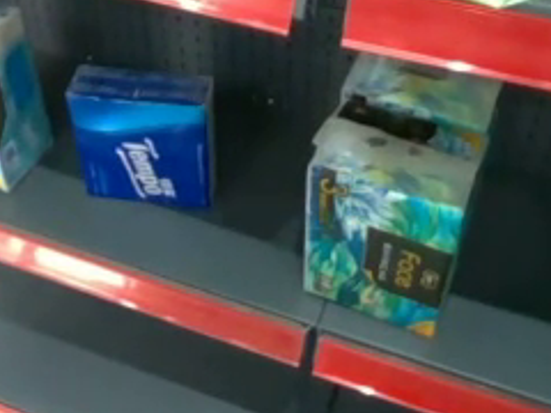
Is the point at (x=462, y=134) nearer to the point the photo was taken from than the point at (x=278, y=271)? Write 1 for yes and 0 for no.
1
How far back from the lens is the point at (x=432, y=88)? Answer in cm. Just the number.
68.6
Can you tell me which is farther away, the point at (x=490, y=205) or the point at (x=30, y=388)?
point at (x=30, y=388)
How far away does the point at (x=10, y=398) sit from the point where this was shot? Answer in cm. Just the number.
121.5
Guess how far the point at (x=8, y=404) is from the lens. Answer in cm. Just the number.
120.5
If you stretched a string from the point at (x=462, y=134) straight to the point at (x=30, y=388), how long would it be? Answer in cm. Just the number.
87.2
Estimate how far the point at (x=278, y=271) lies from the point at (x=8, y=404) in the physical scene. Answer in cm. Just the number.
63.4
